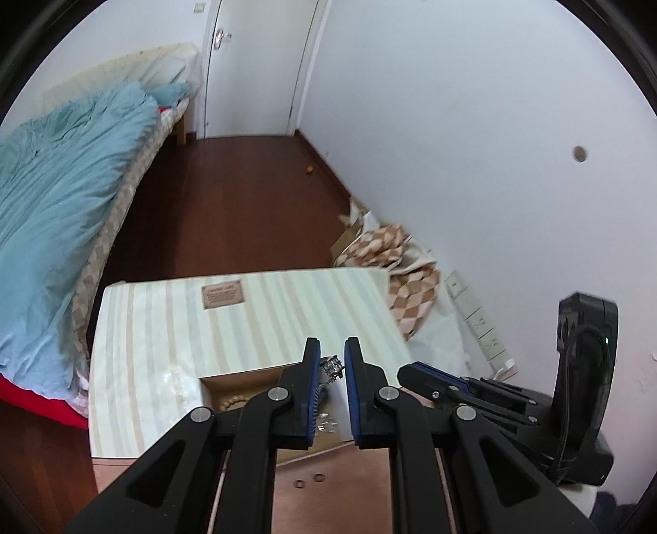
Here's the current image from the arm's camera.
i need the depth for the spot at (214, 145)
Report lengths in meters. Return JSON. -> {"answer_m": 1.76}
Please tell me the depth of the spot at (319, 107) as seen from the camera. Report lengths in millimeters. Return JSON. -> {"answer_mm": 1664}
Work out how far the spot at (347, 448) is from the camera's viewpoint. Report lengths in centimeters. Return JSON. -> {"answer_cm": 30}
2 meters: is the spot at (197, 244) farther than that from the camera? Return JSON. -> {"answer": false}
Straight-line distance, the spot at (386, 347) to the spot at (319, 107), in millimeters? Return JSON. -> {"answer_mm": 1935}
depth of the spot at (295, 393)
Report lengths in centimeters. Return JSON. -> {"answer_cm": 8}
